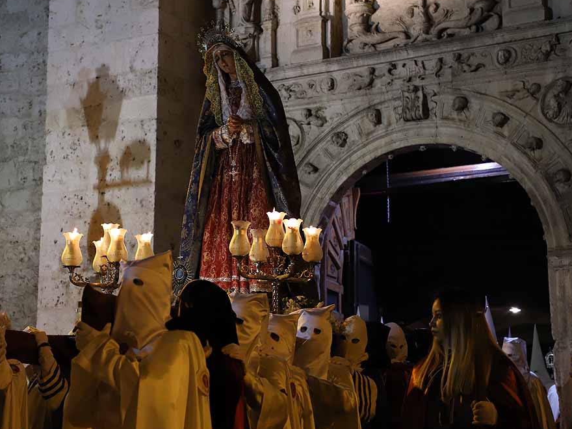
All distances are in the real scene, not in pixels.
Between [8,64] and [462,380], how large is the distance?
26.4 feet

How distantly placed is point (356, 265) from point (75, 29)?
167 inches

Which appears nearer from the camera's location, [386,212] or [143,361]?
[143,361]

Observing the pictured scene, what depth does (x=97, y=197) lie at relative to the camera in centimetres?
892

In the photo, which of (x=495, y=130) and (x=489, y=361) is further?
(x=495, y=130)

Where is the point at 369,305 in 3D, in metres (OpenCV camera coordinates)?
(1.11, 1.20, 12.92)

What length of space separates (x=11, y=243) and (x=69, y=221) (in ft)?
5.67

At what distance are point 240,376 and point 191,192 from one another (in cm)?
307

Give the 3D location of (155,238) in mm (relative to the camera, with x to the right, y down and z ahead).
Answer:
(-1164, 212, 8609)

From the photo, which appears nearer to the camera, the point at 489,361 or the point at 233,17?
the point at 489,361

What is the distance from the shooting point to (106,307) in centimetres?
342

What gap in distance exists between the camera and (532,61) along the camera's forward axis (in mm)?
8030

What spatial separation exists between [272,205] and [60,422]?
279 cm

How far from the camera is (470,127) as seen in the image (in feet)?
27.1

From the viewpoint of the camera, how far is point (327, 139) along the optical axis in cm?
881

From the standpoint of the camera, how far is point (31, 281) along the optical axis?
10.3 meters

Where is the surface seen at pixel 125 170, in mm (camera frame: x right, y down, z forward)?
(-1468, -402, 8815)

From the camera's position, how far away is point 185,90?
360 inches

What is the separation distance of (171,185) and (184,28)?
61.7 inches

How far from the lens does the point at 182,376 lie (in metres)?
3.32

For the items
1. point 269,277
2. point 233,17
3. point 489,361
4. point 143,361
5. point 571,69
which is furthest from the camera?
point 233,17

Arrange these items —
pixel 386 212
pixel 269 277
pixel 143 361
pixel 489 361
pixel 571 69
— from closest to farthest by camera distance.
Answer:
pixel 143 361
pixel 489 361
pixel 269 277
pixel 571 69
pixel 386 212

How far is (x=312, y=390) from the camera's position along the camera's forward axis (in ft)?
15.1
